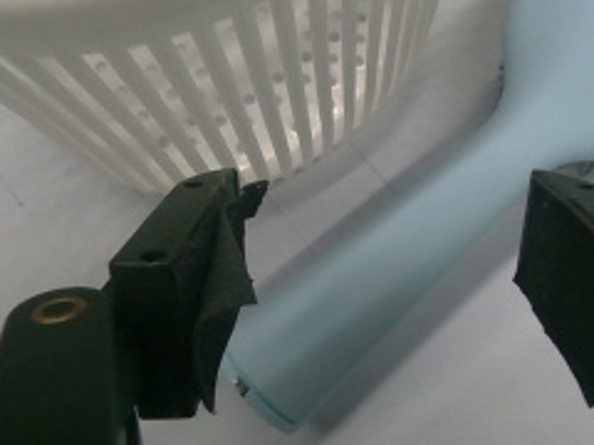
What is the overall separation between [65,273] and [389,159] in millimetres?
102

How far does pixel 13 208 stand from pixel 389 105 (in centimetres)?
12.0

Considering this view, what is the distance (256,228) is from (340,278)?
44 mm

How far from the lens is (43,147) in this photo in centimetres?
17.6

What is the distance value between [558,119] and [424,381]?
78 millimetres

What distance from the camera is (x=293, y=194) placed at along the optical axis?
165 mm

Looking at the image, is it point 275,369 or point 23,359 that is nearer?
point 23,359

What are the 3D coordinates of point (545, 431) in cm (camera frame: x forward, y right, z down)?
(13.9, 6.8, 5.8)

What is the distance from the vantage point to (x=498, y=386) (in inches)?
5.64

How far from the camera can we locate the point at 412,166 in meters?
0.164

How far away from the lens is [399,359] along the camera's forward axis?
0.485 feet

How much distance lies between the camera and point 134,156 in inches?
5.05

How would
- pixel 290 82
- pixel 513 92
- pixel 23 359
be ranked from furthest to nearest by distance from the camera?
pixel 513 92 > pixel 290 82 > pixel 23 359

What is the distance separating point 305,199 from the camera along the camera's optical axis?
0.164 metres

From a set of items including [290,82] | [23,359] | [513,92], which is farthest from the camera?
[513,92]

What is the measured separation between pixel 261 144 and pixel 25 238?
8.3 centimetres

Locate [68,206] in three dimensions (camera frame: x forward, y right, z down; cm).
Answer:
(17.0, -6.8, -0.5)

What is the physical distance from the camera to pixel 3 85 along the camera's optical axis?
0.333ft

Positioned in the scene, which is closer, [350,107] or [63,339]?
[63,339]

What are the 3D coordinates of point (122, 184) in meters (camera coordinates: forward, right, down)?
(0.170, -0.052, -0.011)

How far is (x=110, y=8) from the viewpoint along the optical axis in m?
0.078

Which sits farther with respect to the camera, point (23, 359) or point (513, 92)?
point (513, 92)

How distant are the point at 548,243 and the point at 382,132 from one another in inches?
3.30
